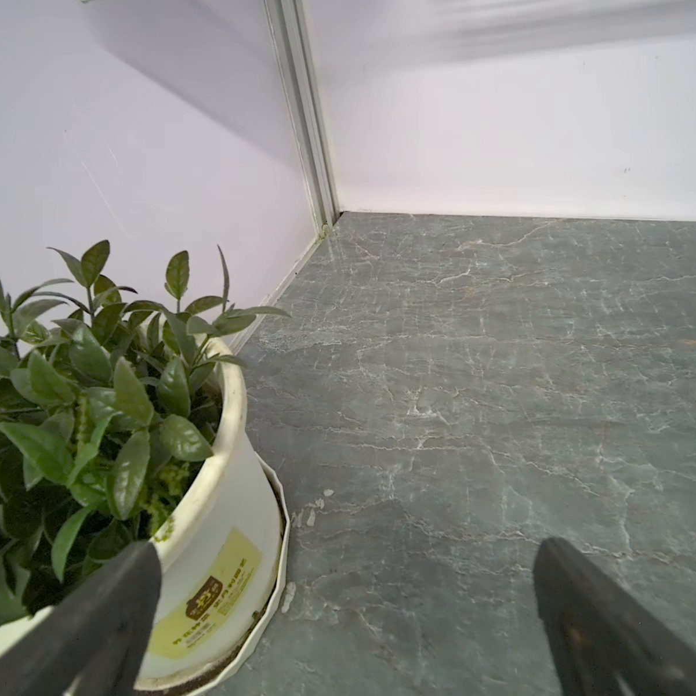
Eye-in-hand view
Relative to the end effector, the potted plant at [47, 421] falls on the left.
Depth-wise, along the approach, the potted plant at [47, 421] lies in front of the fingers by 5.6 cm.
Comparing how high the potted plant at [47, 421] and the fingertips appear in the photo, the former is higher.
